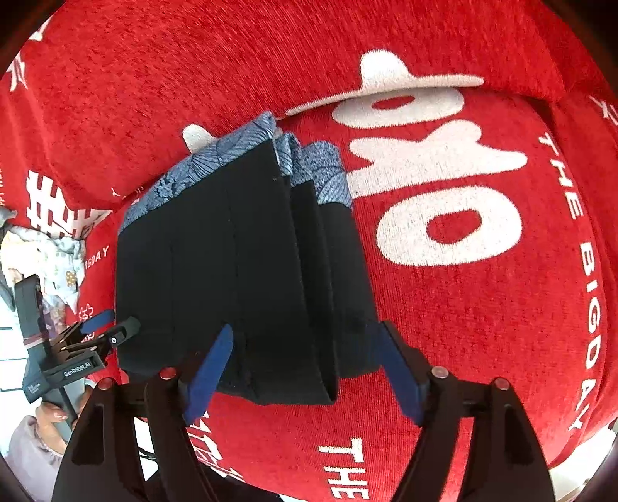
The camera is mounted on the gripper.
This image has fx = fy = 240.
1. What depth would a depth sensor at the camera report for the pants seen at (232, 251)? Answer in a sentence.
The pants seen at (232, 251) has a depth from the camera of 158 mm.
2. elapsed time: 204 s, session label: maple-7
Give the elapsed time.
The elapsed time is 204 s.
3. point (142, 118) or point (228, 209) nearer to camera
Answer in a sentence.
Between point (142, 118) and point (228, 209), the lens is nearest to point (228, 209).
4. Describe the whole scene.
A folded black garment with a patterned grey-blue band lies on red fabric printed with white lettering and shapes. The open fingers of a gripper reach in from the bottom edge. At the left, there is another dark gripper, part of a person's hand and some pale patterned cloth.
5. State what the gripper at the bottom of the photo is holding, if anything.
It doesn't appear to be holding anything, as its fingers are open.
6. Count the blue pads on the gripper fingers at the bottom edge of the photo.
Two
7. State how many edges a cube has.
A cube has 12 edges.
